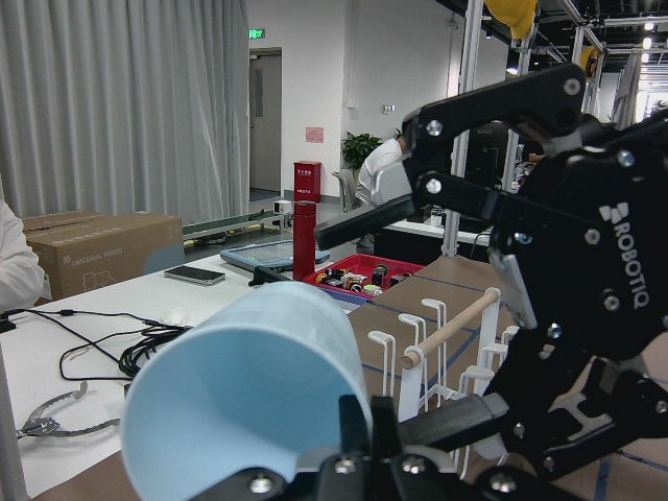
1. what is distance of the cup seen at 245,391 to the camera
Approx. 8.2 in
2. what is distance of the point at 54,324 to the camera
Approx. 41.1 in
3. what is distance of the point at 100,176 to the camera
Approx. 140.1 in
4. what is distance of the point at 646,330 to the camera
Approx. 7.4 in
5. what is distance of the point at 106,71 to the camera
Approx. 136.5 in
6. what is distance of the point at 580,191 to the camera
Approx. 7.0 in
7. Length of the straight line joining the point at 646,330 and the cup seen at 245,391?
Approx. 6.4 in
